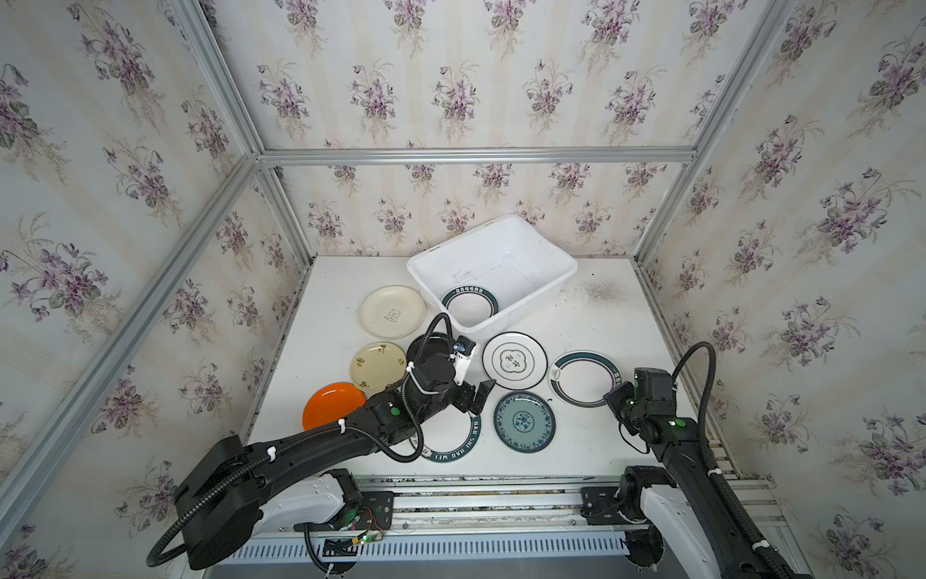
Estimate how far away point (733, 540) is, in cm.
44.2
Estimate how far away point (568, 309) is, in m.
1.12
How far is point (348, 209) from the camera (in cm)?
115.6
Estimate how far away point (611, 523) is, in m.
0.73
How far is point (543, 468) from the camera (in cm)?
81.4
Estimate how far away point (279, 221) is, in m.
1.09
